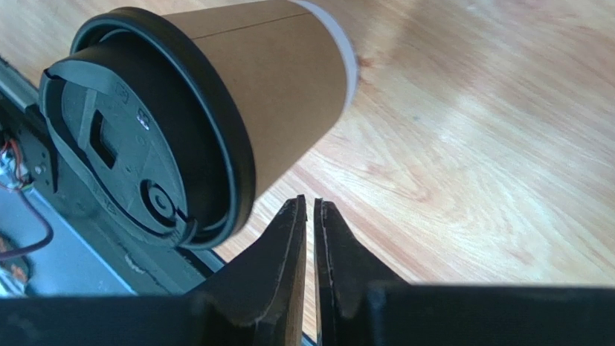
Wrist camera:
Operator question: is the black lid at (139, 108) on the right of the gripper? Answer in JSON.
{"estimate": false}
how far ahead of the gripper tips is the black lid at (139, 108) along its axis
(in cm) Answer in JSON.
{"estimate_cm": 1.6}
